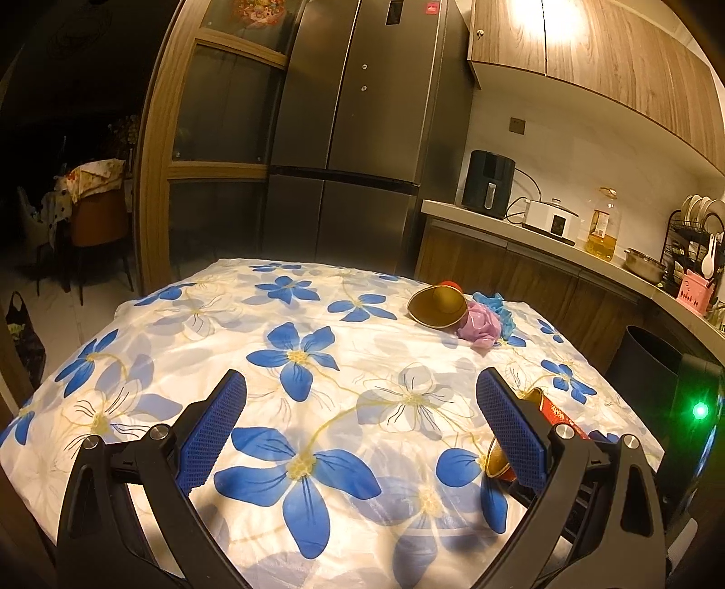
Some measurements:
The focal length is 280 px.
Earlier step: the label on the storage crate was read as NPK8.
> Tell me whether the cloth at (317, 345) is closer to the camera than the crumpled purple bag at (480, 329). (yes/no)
yes
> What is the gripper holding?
The gripper isn't holding anything.
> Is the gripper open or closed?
The gripper is open.
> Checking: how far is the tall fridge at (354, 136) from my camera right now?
90.6 cm
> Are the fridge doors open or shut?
The fridge doors are shut.
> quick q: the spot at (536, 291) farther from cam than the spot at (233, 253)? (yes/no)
no
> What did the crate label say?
NPK8
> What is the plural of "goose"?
Geese
